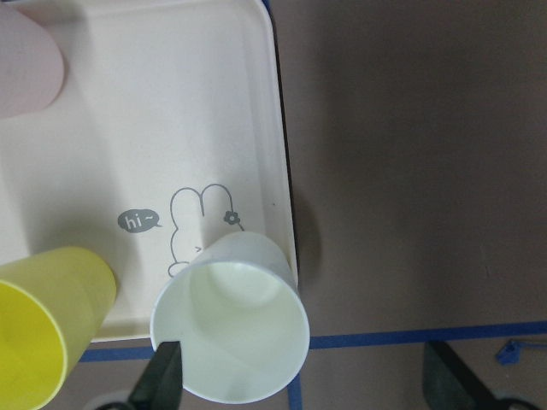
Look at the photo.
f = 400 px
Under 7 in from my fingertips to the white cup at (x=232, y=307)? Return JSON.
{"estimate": true}
